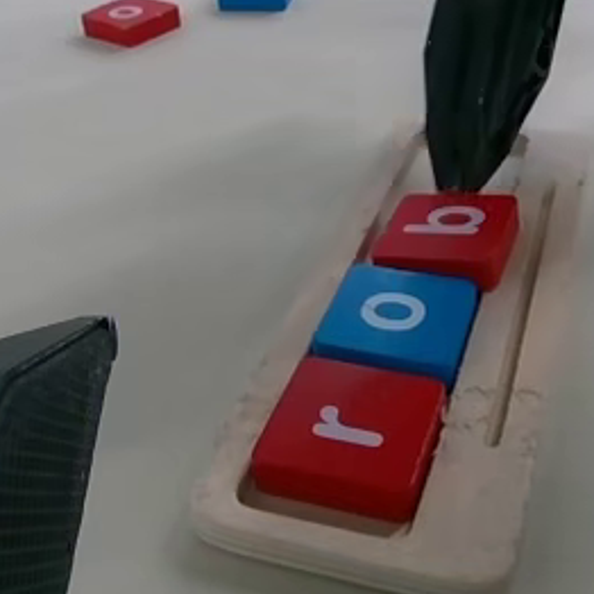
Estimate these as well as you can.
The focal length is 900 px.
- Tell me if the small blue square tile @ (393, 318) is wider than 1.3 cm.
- Yes
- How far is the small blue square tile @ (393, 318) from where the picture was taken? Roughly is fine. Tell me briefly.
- I'd say 18 cm.
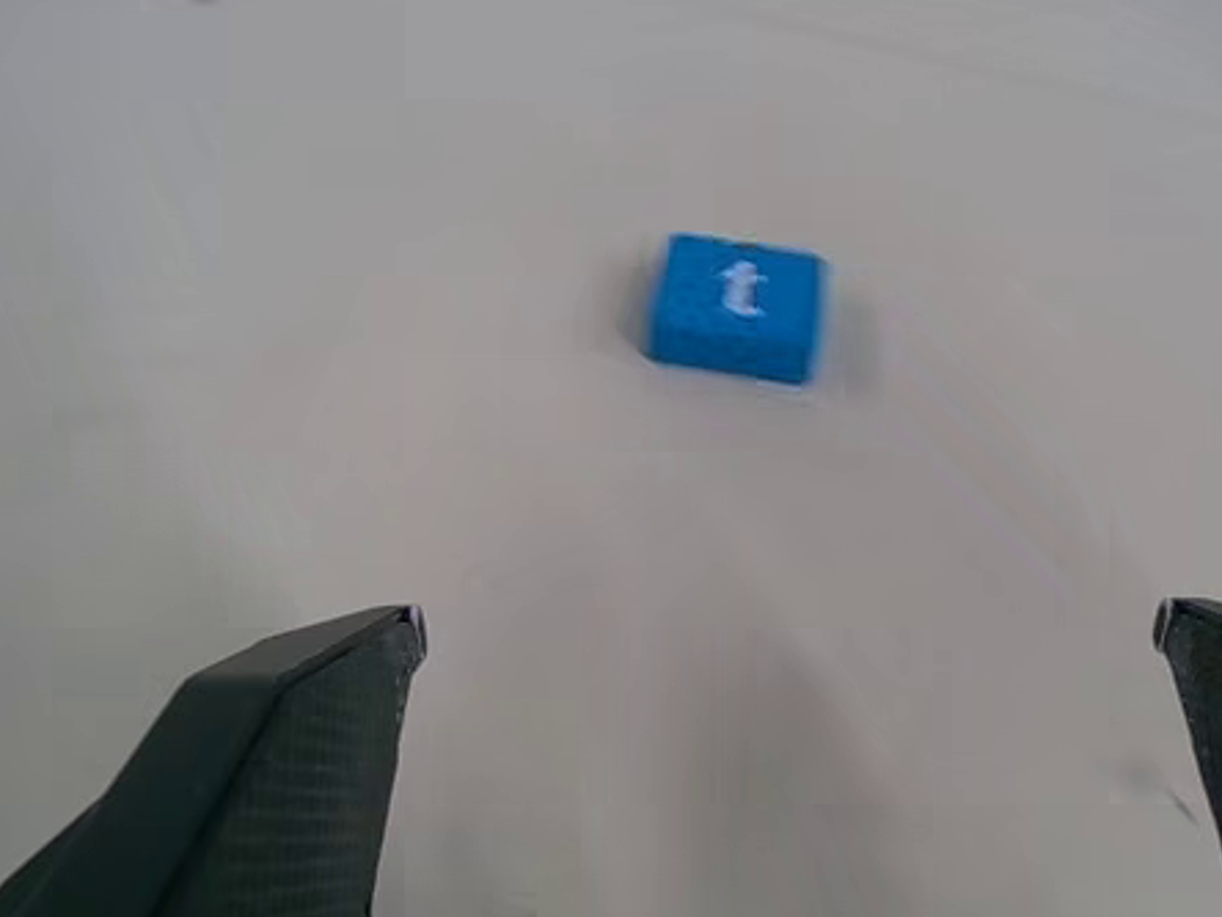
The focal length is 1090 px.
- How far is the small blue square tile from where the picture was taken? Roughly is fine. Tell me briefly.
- I'd say 18 cm.
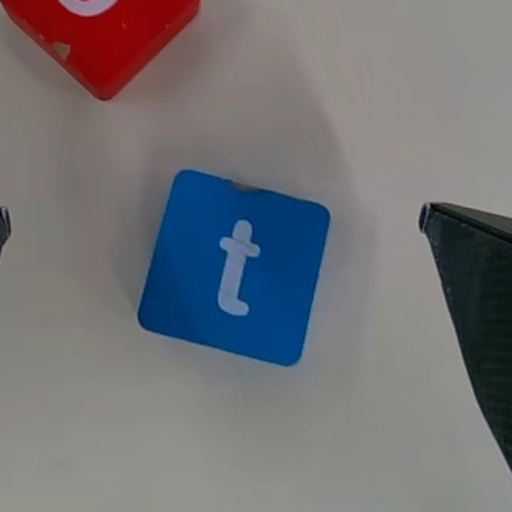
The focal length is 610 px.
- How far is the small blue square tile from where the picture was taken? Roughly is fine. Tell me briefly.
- I'd say 12 cm.
